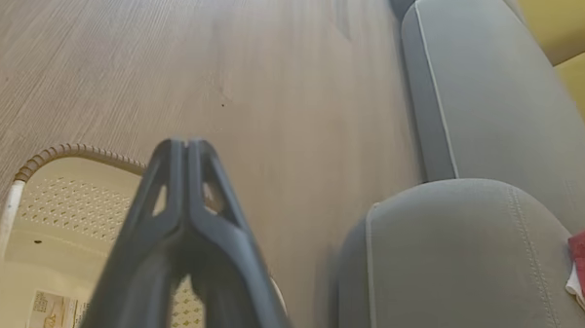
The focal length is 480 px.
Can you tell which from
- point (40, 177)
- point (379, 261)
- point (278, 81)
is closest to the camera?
point (40, 177)

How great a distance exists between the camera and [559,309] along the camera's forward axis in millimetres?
644

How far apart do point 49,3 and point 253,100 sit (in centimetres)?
44.2

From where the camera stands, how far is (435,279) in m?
0.721

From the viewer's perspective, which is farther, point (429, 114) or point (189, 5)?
point (429, 114)

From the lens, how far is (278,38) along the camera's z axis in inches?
44.68

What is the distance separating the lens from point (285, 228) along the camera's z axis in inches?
34.22

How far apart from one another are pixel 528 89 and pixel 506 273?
84.2 cm

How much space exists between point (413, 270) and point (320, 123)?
0.455 metres

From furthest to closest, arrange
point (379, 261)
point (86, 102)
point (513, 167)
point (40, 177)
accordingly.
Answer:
point (513, 167) → point (379, 261) → point (86, 102) → point (40, 177)

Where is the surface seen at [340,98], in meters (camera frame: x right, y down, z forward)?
(0.120, -0.172, 1.265)

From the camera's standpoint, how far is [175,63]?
2.624 feet

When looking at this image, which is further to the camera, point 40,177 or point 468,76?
point 468,76

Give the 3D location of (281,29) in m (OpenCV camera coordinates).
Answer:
(-0.028, -0.333, 1.160)

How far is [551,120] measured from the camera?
4.332ft

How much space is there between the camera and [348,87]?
1320 millimetres

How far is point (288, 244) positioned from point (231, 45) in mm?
410

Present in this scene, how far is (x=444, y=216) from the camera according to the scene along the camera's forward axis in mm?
768

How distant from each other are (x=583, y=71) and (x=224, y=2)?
60.64 inches

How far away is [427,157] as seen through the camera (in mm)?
1473

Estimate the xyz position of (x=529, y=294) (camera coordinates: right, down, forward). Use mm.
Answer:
(279, 153, 656)

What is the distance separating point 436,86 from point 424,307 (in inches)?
38.06

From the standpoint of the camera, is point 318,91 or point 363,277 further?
point 318,91
